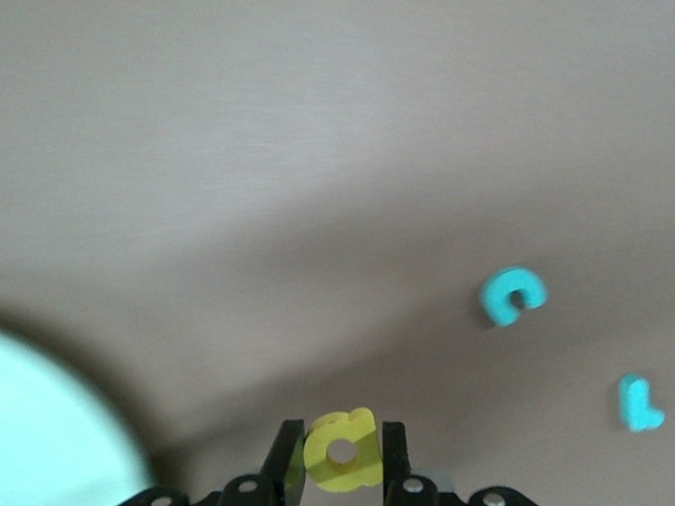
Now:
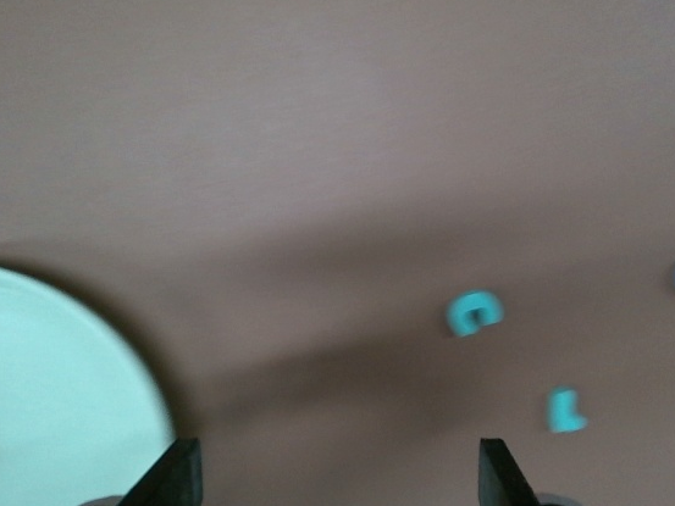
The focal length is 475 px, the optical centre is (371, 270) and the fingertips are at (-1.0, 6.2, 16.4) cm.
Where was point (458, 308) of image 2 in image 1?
[494, 291]
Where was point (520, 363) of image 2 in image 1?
[576, 352]
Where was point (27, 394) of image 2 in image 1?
out of view
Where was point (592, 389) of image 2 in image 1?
[667, 375]
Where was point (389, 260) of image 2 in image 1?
[402, 240]
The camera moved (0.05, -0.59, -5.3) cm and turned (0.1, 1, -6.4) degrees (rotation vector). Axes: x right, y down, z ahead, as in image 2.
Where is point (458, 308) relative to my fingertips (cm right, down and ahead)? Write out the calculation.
In image 1: (494, 291)
Lens distortion: small
Corrected for the turn = (494, 291) rotated by (-0.1, -1, 6.4) degrees = (482, 305)
Disparity in x = 482 - 458 = 24 px
Pixels from centre = 482 - 371 = 111 px
Depth = (focal length * move right - pixels from centre * move ahead) / disparity = (475 * 0.05 - 111 * (-5.3)) / 24 = (23.75 - (-588.3)) / 24 = 612.05 / 24 = 25.5 cm
Right of the camera = (x - centre x) * depth / focal length = (458 - 371) * 25.5 / 475 = 4.7 cm
Down from the camera = (y - centre y) * depth / focal length = (308 - 270) * 25.5 / 475 = 2.0 cm
From the fingertips = (right, down, depth) - fingertips = (4.7, 2.0, 25.5) - (-1.0, 6.2, 16.4) = (5.7, -4.2, 9.1) cm
Between the fingers? no
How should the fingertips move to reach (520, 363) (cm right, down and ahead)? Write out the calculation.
In image 1: (576, 352)
Lens distortion: small
Corrected for the turn = (576, 352) rotated by (-0.1, -1, 6.4) degrees = (556, 374)
Disparity in x = 556 - 520 = 36 px
Pixels from centre = 556 - 371 = 185 px
Depth = (focal length * move right - pixels from centre * move ahead) / disparity = (475 * 0.05 - 185 * (-5.3)) / 36 = (23.75 - (-980.5)) / 36 = 1004.25 / 36 = 27.9 cm
Right of the camera = (x - centre x) * depth / focal length = (520 - 371) * 27.9 / 475 = 8.8 cm
Down from the camera = (y - centre y) * depth / focal length = (363 - 270) * 27.9 / 475 = 5.5 cm
From the fingertips = (right, down, depth) - fingertips = (8.8, 5.5, 27.9) - (-1.0, 6.2, 16.4) = (9.8, -0.7, 11.5) cm
Between the fingers? no
